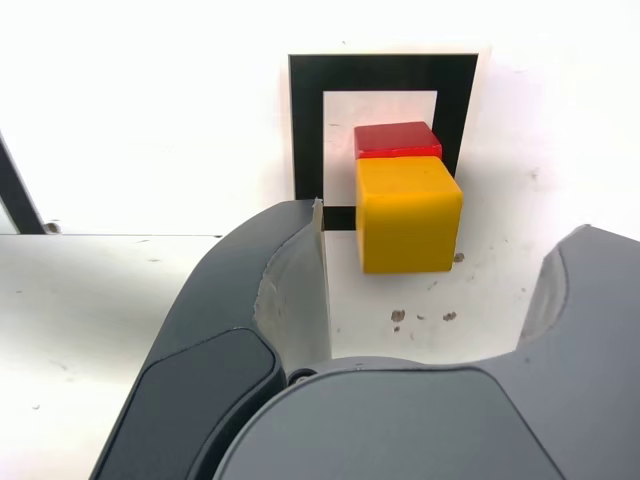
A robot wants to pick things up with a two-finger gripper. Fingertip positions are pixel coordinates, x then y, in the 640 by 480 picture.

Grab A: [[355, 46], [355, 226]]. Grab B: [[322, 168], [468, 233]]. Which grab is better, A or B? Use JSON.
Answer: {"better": "B", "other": "finger_hits_object"}

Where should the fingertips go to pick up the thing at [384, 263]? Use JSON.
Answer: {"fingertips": [[334, 202], [464, 196]]}

